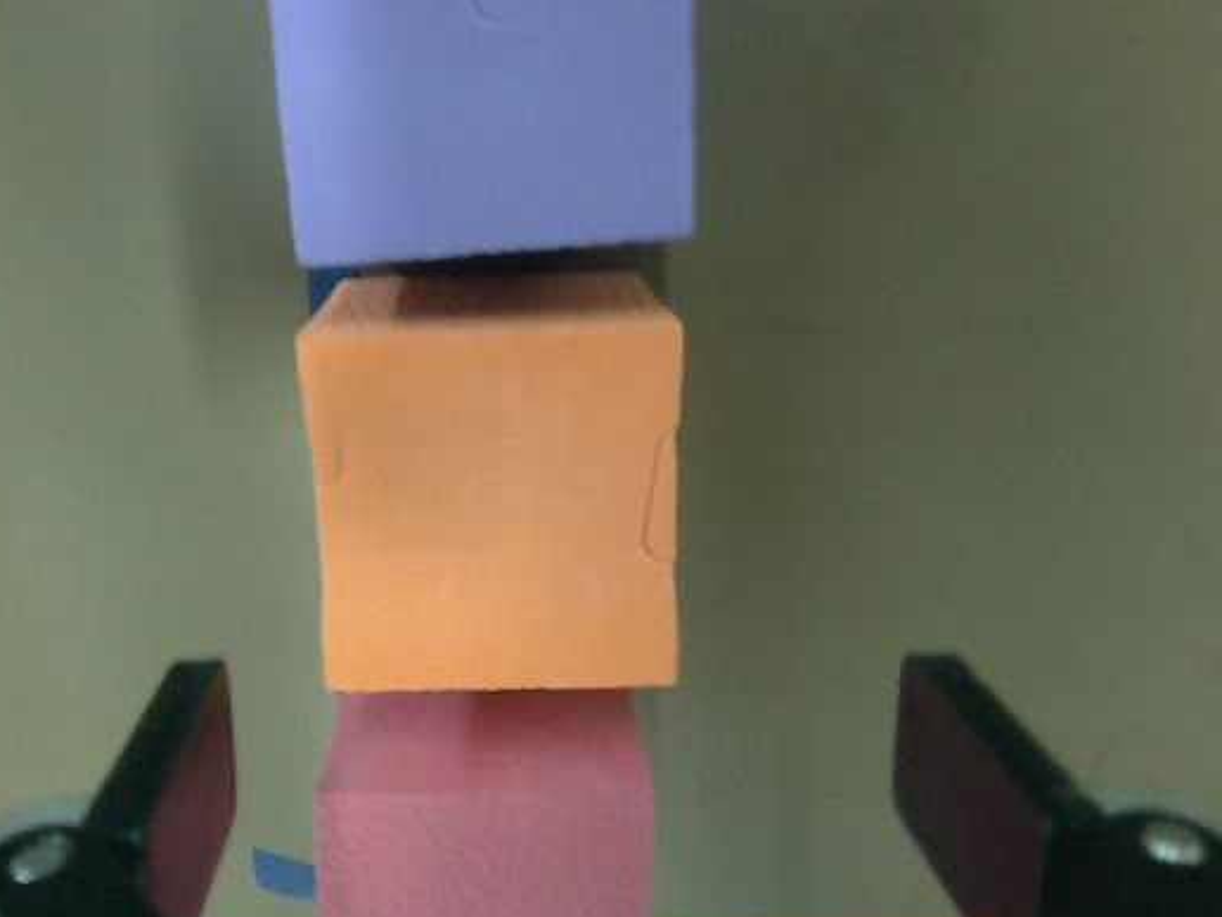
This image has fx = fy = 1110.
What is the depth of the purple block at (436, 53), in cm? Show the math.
True size ≈ 5.9 cm
Edges: (275, 53), (692, 53)
Size in pixels = 692 - 275 = 417 px
Distance from the camera = focal length · true size / size in pixels = 1110 · 5.9 / 417 = 15.7 cm
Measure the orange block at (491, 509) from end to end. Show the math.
True size ≈ 7.0 cm
Edges: (487, 277), (495, 687)
Size in pixels = √((495 - 487)² + (687 - 277)²) = 410 px
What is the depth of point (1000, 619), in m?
0.247
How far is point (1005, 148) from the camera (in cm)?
21.9
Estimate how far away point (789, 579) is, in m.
0.244
